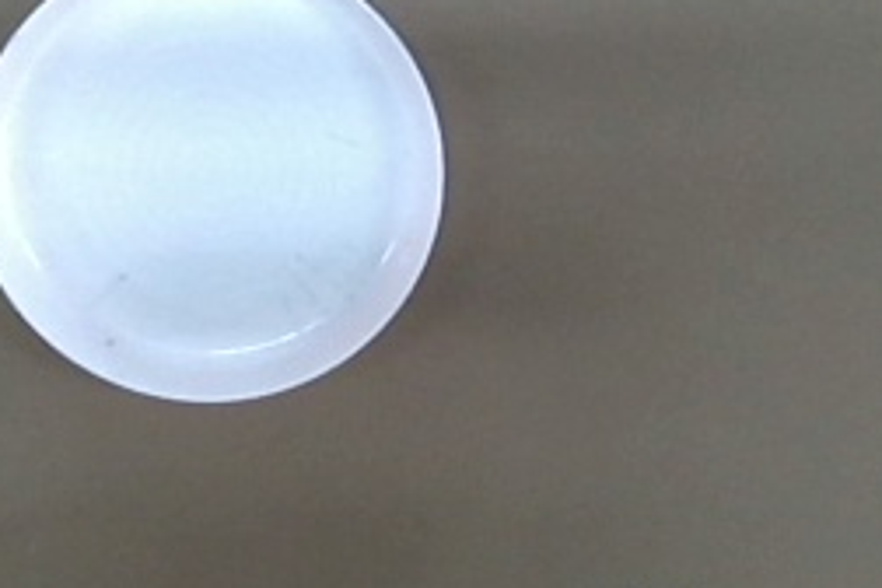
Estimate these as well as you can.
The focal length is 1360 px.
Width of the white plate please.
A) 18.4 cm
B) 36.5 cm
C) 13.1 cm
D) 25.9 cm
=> A
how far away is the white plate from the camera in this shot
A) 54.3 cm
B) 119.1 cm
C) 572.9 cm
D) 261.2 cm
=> A
